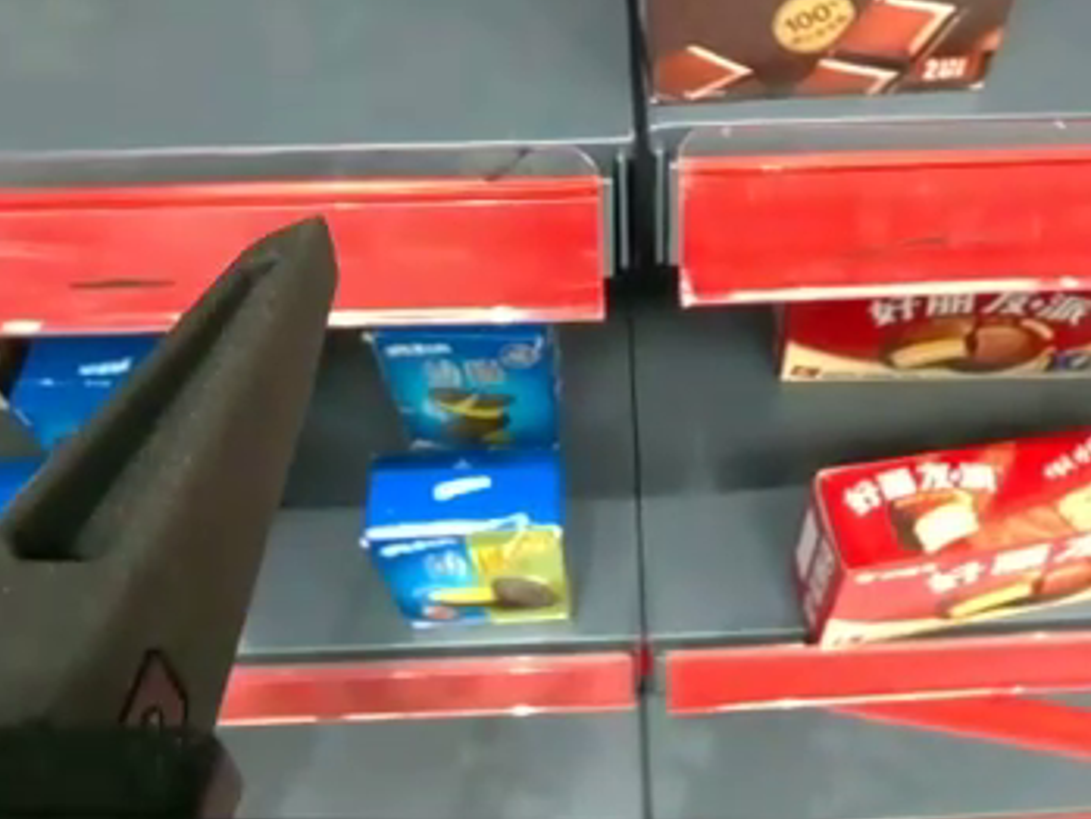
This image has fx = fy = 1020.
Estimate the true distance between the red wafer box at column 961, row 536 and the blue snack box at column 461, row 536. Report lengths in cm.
24.4

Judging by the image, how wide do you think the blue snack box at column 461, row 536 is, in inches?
3.7

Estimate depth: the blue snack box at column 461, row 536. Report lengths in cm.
49.1

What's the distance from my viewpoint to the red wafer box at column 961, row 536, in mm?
500

